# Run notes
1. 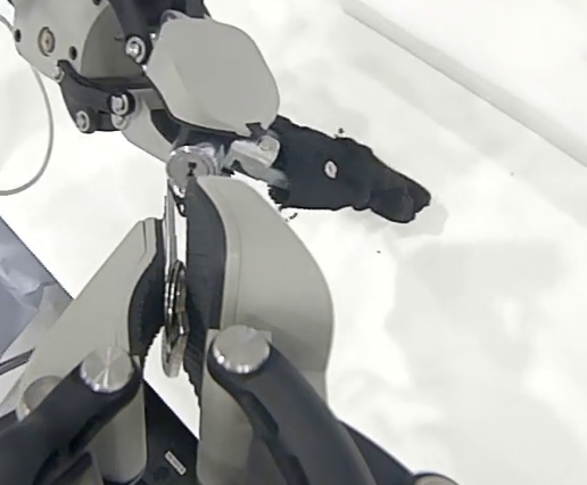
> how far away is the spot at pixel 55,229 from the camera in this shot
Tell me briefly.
It's about 561 mm away.
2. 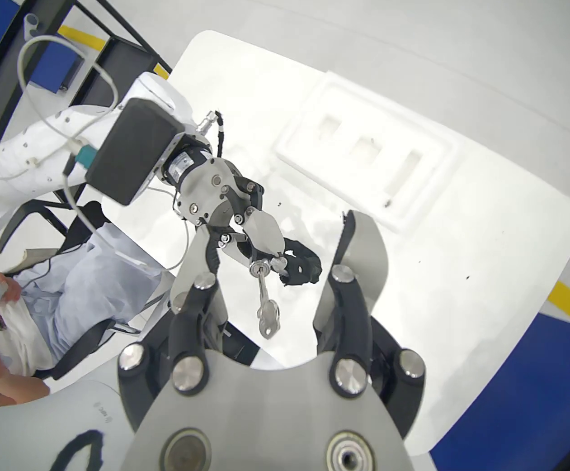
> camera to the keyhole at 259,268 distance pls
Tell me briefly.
The camera is 194 mm from the keyhole at 259,268.
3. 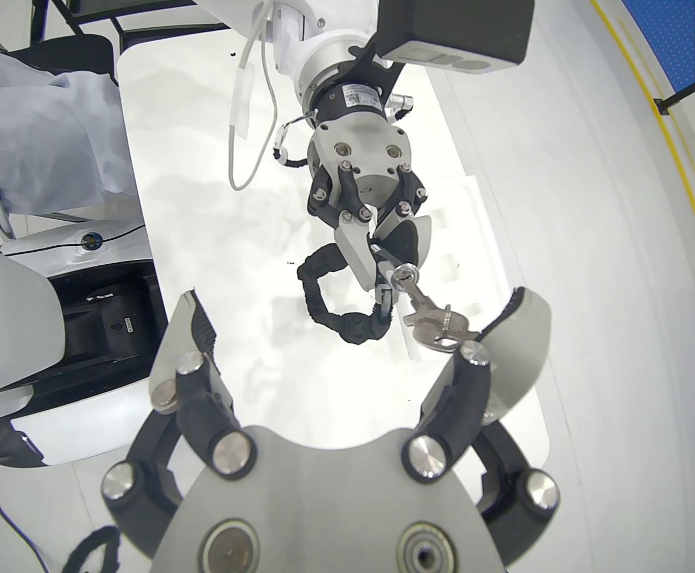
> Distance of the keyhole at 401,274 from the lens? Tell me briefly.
About 158 mm.
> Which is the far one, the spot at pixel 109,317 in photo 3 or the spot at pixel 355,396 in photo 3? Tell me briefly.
Probably the spot at pixel 109,317 in photo 3.
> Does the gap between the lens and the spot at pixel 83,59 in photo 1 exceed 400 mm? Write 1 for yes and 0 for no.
0
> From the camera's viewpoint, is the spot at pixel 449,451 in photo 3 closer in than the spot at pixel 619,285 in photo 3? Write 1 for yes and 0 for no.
1
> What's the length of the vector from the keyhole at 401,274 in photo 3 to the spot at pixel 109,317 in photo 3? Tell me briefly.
Around 844 mm.
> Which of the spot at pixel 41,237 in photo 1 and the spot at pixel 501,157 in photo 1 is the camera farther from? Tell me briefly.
the spot at pixel 41,237 in photo 1
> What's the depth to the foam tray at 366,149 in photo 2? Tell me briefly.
It's roughly 428 mm from the lens.
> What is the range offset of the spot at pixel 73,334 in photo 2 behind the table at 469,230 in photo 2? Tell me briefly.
Roughly 179 mm.
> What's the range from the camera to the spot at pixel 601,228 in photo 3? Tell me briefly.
Roughly 1349 mm from the viewpoint.
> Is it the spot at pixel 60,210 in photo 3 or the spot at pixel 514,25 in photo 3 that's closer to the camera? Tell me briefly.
That would be the spot at pixel 514,25 in photo 3.
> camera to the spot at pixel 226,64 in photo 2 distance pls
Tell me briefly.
I'd say 521 mm.
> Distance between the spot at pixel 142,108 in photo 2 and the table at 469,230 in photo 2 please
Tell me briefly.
Roughly 538 mm.
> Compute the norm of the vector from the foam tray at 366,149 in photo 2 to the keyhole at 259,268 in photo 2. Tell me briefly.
Somewhere around 360 mm.
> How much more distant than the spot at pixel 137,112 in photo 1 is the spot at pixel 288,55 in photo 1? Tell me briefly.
The spot at pixel 288,55 in photo 1 is 292 mm farther back.
